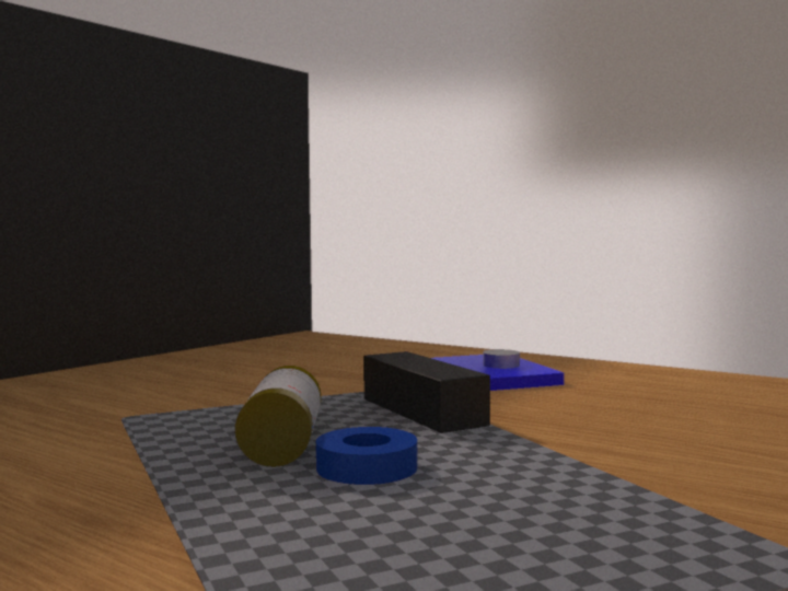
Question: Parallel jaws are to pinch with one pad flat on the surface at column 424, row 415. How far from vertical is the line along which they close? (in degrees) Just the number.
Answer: 90

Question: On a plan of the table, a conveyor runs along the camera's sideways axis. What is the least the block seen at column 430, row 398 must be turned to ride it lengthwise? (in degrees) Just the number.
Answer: 62

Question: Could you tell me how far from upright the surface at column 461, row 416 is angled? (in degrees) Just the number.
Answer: 0

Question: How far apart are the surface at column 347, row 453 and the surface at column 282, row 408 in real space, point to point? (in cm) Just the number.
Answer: 5.9

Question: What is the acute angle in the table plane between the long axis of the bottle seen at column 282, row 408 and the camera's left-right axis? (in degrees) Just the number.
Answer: 88

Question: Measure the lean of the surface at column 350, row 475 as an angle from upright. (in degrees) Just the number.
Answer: 0

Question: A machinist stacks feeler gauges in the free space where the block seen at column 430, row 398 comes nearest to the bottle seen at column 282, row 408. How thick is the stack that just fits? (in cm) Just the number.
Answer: 6.1

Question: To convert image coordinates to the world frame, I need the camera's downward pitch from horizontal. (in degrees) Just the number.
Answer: 5

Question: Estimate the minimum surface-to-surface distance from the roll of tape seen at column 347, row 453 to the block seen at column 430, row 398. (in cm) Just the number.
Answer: 6.6

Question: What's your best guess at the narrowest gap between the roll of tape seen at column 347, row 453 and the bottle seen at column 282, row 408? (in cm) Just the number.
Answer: 0.4

